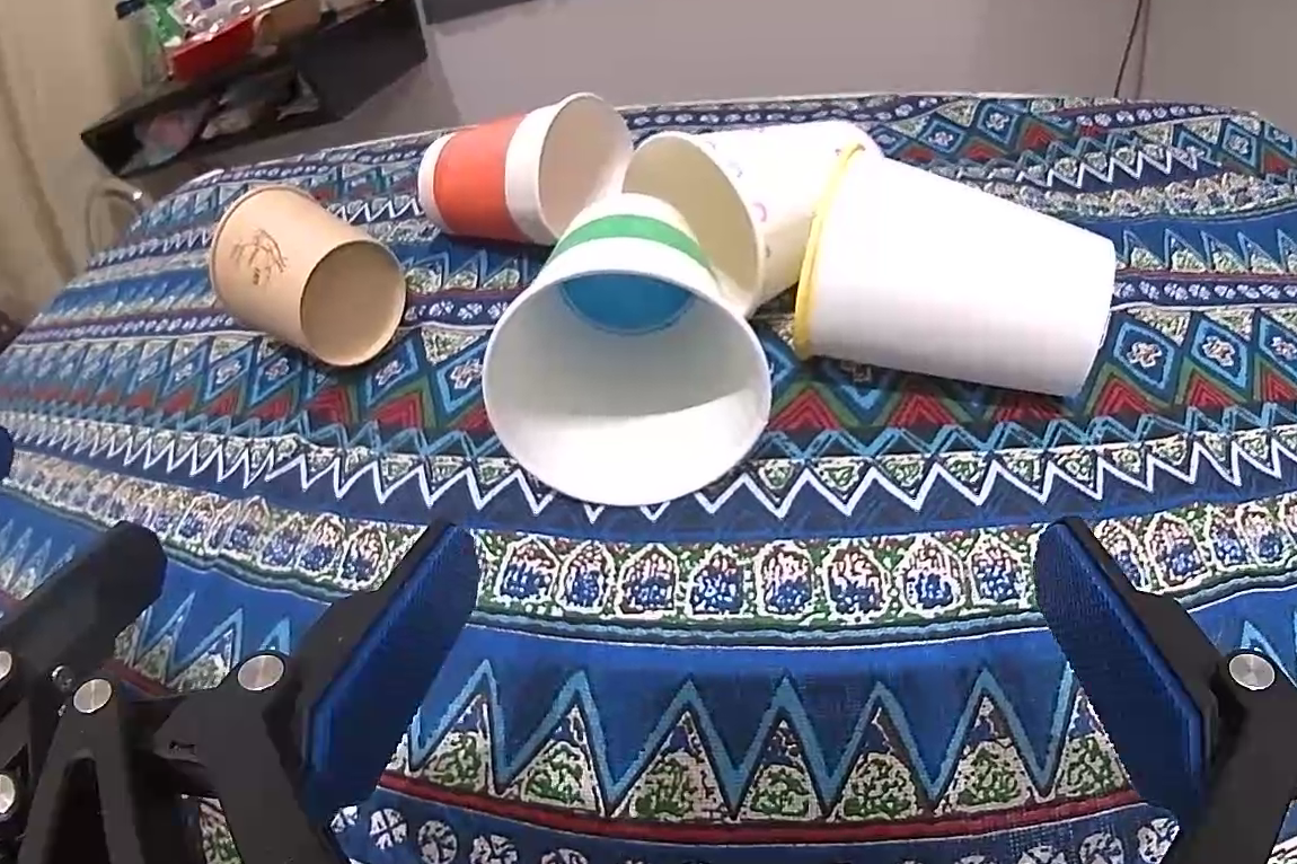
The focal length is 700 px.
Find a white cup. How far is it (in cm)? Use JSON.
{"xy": [1015, 310], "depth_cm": 18.9}
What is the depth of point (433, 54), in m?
1.059
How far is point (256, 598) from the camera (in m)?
0.166
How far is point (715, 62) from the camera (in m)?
1.050
